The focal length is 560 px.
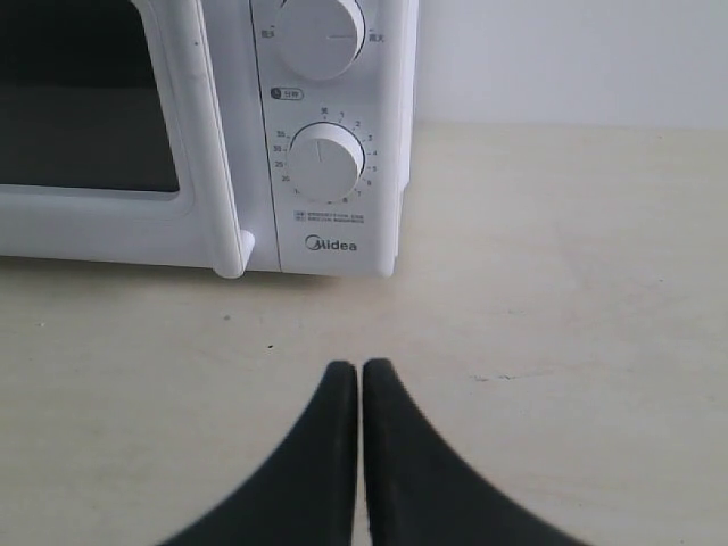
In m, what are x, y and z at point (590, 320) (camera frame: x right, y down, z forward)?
(0.156, 0.049, 0.384)

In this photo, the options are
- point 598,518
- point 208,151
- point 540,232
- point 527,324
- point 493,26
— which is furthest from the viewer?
point 493,26

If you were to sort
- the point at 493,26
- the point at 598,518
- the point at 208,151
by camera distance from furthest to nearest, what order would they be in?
the point at 493,26, the point at 208,151, the point at 598,518

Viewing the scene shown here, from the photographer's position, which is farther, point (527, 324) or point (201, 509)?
point (527, 324)

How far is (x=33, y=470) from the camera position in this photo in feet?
0.973

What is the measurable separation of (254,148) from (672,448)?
29.1cm

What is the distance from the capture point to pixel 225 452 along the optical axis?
11.97 inches

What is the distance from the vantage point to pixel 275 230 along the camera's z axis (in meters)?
0.380

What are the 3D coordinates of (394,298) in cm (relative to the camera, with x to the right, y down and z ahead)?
(2.4, 3.6, 40.6)

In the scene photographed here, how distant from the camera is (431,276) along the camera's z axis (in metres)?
0.426

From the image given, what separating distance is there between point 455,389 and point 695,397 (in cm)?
13.9

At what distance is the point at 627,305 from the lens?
0.396m

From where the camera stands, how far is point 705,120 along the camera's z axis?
628 mm

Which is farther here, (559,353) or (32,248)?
(32,248)

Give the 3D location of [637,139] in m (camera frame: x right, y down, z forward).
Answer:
(0.303, -0.120, 0.620)

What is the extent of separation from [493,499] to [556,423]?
0.895 feet

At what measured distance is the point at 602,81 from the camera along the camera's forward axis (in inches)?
24.16

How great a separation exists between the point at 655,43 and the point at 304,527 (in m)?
0.653

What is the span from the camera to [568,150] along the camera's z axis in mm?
598

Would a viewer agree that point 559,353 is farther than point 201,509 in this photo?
Yes

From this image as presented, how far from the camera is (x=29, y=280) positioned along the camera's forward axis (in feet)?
1.398

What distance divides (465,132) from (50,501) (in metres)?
0.520

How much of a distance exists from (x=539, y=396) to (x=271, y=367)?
16.3 centimetres
